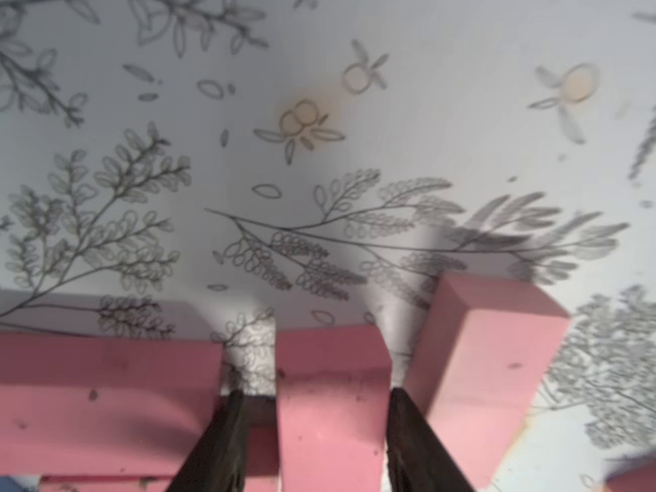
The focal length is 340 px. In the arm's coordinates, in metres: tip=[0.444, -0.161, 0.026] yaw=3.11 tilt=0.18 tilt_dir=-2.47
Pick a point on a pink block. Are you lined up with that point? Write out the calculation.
Pink block: at (332, 363)
Spot straight below the gripper: (312, 403)
Offset right in the picture: about 0.003 m
Offset up in the picture: about 0.018 m
Picture right, in the arm's axes = (cos(yaw), sin(yaw)) = (cos(3.11), sin(3.11)) = (-1.000, 0.032)
Picture up, in the arm's axes = (-sin(yaw), cos(yaw)) = (-0.032, -1.000)
Move = offset right * picture right + offset up * picture up = 0.003 * (-1.000, 0.032) + 0.018 * (-0.032, -1.000) = (-0.004, -0.018) m
Goal = tip + move = (0.444, -0.161) + (-0.004, -0.018) = (0.440, -0.179) m
Length of the move = sqrt((-0.004)^2 + (-0.018)^2) = 0.018 m
Lined up (within 0.02 m)? 0.018 < 0.02, so yes
